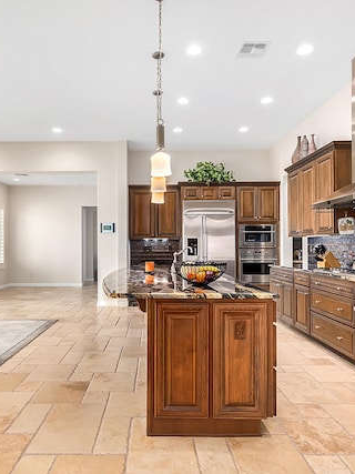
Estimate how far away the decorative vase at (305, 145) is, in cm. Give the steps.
Edge pixels: (304, 134), (304, 157)
Actual span ≈ 31.4 cm
Span in pixels = 157 - 134 = 23 px
Focal length ≈ 390 px
Depth = focal length * actual span / span in pixels = 390 * 31.4 / 23 = 532.4 cm
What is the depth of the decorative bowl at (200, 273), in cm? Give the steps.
Edge pixels: (176, 271), (225, 271)
Actual span ≈ 33.2 cm
Span in pixels = 225 - 176 = 49 px
Depth = focal length * actual span / span in pixels = 390 * 33.2 / 49 = 264.2 cm
